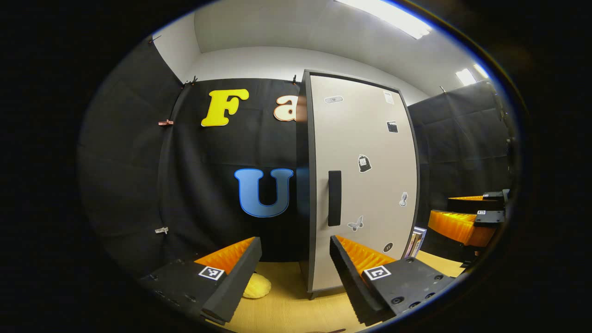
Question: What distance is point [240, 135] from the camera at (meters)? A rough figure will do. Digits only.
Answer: 0.79

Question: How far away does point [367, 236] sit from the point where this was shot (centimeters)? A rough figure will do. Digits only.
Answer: 34

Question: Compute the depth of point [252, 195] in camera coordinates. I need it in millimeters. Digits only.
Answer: 762

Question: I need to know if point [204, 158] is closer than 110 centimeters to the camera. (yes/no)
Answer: yes

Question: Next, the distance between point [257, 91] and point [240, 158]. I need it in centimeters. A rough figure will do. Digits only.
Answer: 54

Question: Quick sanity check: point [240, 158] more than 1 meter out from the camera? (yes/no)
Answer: no

